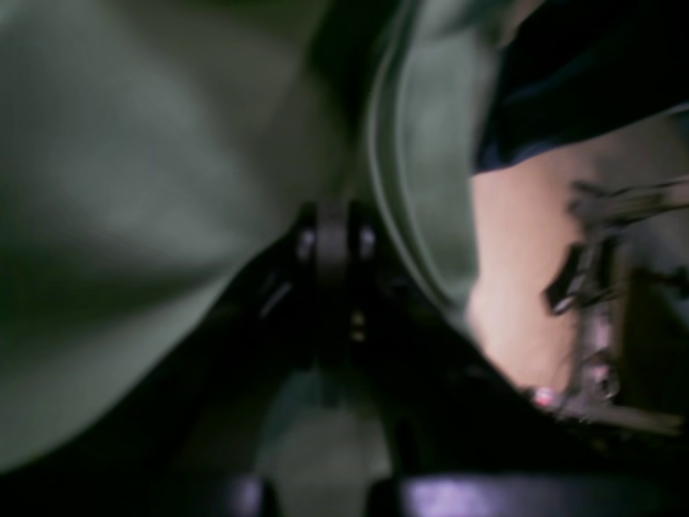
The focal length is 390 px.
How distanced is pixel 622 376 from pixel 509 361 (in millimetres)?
866

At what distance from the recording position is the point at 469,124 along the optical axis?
0.178 m

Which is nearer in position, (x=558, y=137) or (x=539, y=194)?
(x=558, y=137)

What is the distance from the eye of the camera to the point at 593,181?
190.3 centimetres

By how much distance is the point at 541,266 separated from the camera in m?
1.610

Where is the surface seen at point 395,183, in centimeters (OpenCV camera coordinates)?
(1.8, -2.6, 13.7)

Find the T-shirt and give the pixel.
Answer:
(80, 179)

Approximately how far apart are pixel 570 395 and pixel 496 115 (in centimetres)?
135.7

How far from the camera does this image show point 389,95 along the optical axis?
13.9 centimetres

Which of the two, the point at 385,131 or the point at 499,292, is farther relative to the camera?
the point at 499,292

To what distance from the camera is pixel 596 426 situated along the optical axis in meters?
1.552

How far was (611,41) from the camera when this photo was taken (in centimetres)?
59.8

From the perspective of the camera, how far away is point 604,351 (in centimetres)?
165.4

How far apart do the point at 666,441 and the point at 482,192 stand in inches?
45.07

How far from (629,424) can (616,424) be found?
0.042 m

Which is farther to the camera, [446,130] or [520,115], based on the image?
[520,115]

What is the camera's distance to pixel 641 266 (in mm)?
2109

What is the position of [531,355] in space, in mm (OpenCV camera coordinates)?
(722, 376, 1526)
